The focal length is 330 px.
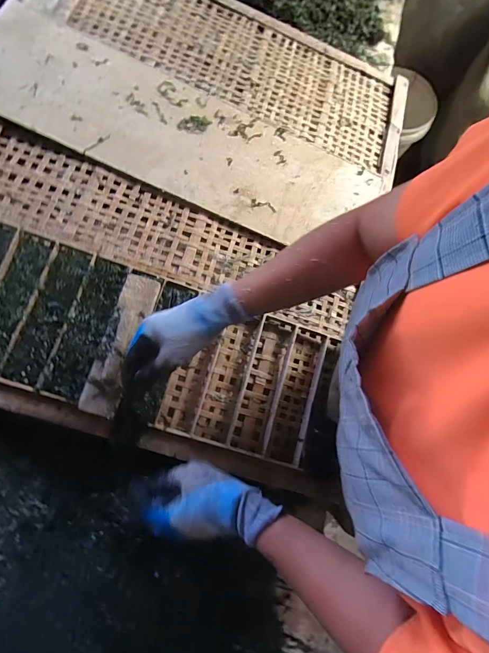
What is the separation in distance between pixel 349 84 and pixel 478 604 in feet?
3.200

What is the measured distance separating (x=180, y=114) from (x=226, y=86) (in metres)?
0.136

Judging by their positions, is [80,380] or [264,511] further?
[80,380]

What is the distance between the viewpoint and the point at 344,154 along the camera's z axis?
2.416 feet

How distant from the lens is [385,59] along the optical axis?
3.001ft

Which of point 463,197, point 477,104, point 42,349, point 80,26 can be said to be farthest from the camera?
point 477,104

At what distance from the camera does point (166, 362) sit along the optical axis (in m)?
0.390

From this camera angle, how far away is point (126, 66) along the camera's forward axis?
62.4cm

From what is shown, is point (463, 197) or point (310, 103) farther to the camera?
point (310, 103)

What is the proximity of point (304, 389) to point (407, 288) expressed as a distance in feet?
1.255

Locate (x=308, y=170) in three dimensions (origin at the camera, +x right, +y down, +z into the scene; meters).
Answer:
(0.126, -0.312, 0.671)

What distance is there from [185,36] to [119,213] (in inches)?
17.04

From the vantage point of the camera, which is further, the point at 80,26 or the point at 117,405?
the point at 80,26

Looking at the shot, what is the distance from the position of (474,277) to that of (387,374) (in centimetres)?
8.3

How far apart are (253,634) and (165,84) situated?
3.120 feet

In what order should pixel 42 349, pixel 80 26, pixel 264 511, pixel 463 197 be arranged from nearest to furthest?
1. pixel 463 197
2. pixel 264 511
3. pixel 42 349
4. pixel 80 26

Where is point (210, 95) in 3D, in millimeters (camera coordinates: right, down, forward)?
(-70, -464, 662)

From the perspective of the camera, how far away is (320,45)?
2.690 ft

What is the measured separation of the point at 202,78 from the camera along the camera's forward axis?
26.41 inches

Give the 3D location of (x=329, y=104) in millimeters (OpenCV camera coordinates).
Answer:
(190, -502, 765)

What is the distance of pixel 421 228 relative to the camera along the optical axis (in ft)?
0.881

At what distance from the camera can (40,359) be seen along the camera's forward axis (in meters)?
0.476

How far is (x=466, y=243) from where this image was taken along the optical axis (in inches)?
8.18
